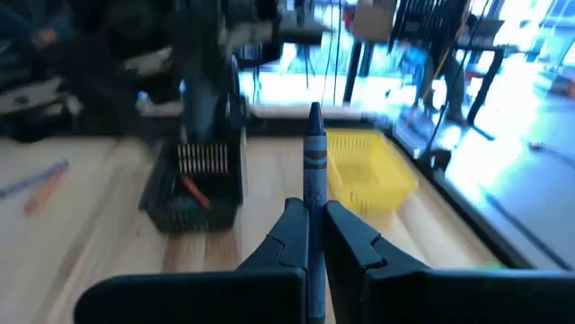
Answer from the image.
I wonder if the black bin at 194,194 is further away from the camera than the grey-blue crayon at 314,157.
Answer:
yes
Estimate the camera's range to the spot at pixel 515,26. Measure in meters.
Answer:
~2.613 m
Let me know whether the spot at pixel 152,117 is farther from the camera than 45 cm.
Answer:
yes
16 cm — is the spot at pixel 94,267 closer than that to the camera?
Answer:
no
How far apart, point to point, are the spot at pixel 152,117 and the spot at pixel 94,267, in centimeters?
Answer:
~34.0 cm
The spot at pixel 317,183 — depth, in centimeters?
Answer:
~9.7 cm
